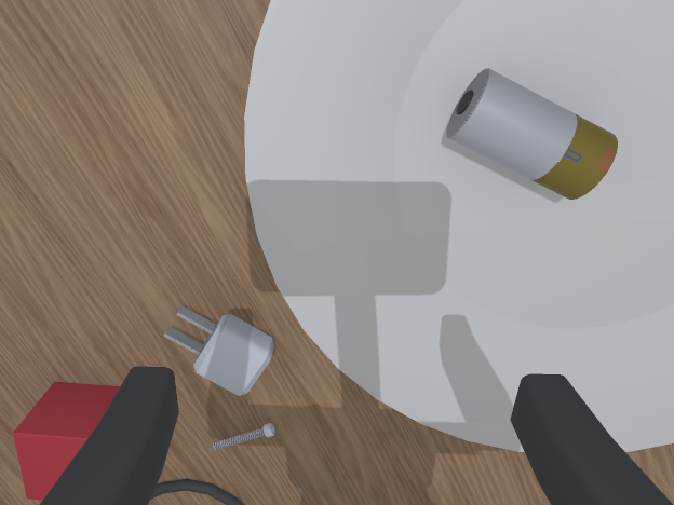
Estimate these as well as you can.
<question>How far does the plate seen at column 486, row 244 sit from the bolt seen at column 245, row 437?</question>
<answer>About 0.146 metres apart.</answer>
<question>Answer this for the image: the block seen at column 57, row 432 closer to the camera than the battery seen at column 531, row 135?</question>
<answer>No</answer>
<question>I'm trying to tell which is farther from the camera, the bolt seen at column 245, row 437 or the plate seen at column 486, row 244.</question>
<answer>The bolt lies farther out.</answer>
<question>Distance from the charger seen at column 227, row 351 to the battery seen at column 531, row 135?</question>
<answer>My estimate is 0.144 metres.</answer>
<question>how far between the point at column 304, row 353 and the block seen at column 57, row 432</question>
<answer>I get 0.112 metres.</answer>
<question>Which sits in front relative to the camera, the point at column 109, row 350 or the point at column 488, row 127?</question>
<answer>That's the point at column 488, row 127.</answer>
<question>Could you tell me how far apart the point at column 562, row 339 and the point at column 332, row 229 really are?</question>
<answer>Close to 0.111 metres.</answer>
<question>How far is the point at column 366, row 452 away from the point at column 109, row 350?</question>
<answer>~0.135 metres</answer>
